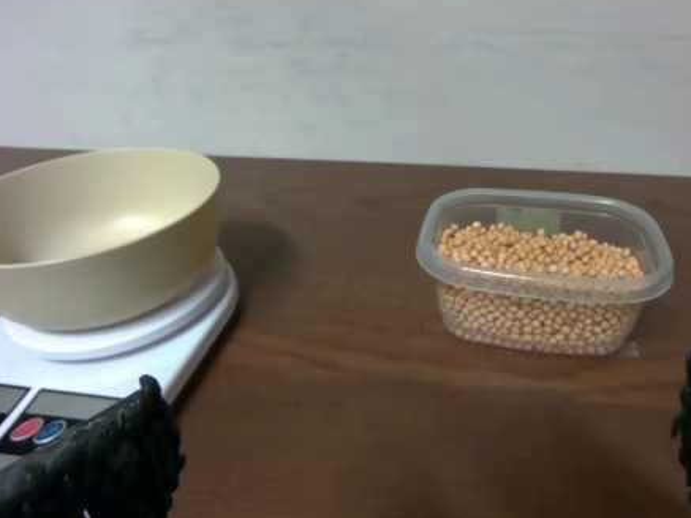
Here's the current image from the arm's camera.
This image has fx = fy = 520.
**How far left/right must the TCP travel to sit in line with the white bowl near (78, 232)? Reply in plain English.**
Close to 259 millimetres to the left.

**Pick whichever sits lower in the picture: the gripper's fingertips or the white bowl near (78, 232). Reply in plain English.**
In the picture, the gripper's fingertips appear lower than the white bowl near (78, 232).

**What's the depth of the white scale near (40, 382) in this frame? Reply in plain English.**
Looks like 301 millimetres.

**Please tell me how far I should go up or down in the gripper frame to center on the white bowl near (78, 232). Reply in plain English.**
It's 88 millimetres down.

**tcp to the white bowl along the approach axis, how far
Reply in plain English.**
The white bowl is 284 millimetres ahead.

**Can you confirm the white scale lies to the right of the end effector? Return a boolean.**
false

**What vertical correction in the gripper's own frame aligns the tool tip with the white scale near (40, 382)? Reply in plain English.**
Shift 132 millimetres down.

